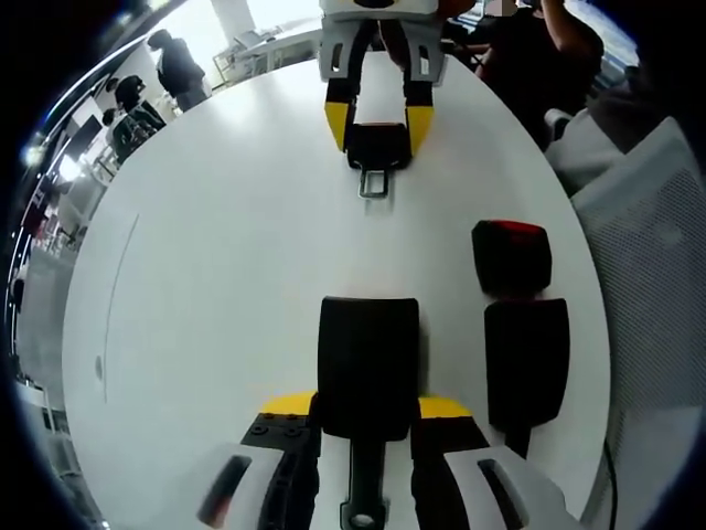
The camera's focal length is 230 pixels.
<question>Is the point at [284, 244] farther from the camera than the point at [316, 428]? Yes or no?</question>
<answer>yes</answer>
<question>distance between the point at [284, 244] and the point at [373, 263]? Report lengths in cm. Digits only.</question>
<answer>6.9</answer>
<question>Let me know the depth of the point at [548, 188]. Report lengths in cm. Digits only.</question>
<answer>16.6</answer>
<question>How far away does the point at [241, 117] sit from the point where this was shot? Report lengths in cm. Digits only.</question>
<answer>25.6</answer>
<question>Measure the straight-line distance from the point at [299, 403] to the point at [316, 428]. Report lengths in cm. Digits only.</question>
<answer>1.3</answer>
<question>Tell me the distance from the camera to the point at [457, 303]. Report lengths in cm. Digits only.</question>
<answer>14.1</answer>
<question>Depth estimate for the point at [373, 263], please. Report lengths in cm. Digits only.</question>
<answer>15.5</answer>
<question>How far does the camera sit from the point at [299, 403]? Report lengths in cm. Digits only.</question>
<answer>8.9</answer>
